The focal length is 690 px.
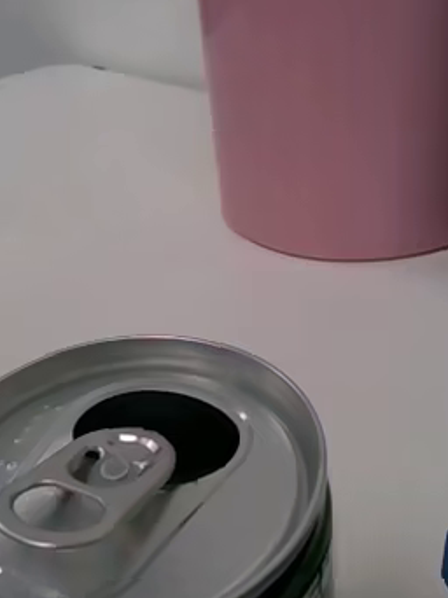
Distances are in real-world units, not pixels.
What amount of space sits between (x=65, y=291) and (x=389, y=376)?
6.52 inches

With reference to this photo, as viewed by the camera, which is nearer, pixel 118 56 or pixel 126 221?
pixel 126 221

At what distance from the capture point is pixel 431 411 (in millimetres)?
239

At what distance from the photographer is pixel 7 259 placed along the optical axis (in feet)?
1.245

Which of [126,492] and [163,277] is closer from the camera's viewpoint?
[126,492]

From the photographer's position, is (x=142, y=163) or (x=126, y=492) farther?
(x=142, y=163)

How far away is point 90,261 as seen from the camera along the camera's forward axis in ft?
1.203

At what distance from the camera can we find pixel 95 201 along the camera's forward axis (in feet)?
1.436

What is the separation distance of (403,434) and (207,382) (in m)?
0.151

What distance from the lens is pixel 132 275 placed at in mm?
348

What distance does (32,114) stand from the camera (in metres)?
0.635

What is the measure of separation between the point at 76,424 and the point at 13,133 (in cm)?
54.7

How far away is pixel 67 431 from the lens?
0.092 metres

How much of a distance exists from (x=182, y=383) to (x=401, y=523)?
0.128 meters

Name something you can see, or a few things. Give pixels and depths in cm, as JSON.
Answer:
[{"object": "can", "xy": [132, 583], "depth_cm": 6.9}]

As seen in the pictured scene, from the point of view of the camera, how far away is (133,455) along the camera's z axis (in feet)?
0.282

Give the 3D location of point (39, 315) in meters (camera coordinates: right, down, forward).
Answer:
(-0.087, 0.008, 0.322)

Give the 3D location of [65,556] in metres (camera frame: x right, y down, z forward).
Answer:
(-0.017, 0.029, 0.073)
